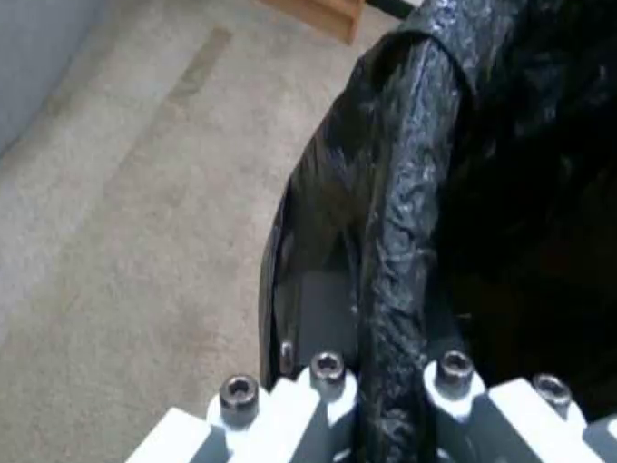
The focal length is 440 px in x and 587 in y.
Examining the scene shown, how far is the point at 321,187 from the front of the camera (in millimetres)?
147

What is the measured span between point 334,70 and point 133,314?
719mm

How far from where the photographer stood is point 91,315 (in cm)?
50.5

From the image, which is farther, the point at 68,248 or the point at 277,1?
the point at 277,1

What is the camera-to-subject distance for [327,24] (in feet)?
3.900

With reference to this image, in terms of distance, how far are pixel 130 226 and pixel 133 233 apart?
1.1 centimetres

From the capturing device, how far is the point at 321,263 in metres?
0.141

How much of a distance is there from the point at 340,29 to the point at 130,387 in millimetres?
936

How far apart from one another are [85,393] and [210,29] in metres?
0.717

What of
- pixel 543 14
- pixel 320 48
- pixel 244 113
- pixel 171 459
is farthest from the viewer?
pixel 320 48

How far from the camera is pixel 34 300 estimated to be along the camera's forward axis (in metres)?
0.493

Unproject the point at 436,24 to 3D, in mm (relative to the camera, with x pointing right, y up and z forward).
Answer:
(33, 40, 116)

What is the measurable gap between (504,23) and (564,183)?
95 millimetres

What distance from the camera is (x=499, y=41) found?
129 millimetres

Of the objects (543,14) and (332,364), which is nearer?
(332,364)

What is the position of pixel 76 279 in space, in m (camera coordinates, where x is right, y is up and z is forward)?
(-0.273, -0.042, 0.528)

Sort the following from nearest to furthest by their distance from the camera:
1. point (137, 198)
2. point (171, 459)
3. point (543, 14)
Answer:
point (171, 459) → point (543, 14) → point (137, 198)

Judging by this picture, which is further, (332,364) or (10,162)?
(10,162)

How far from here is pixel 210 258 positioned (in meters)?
0.613

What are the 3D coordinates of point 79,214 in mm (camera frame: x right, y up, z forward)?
(-298, 16, 587)

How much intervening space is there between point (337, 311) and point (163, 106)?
2.433 feet

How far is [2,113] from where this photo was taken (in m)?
0.582

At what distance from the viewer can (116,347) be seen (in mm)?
491
